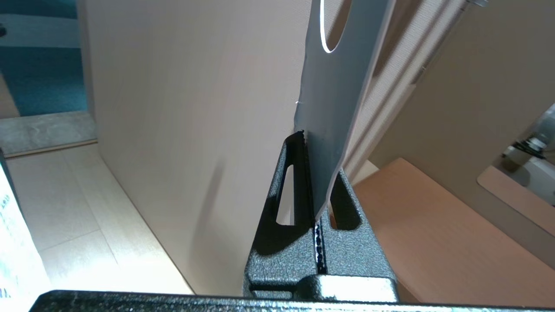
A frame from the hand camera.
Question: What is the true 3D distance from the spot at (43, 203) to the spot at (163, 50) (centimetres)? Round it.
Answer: Around 74 cm.

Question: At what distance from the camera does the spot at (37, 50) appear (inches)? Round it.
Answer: I'd say 62 in.

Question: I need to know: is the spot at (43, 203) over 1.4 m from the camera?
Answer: Nope.

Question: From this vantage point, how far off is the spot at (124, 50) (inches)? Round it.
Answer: Roughly 29 in.

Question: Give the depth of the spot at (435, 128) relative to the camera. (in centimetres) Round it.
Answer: Around 83 cm.

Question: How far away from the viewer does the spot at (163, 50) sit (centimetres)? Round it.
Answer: Close to 61 cm.

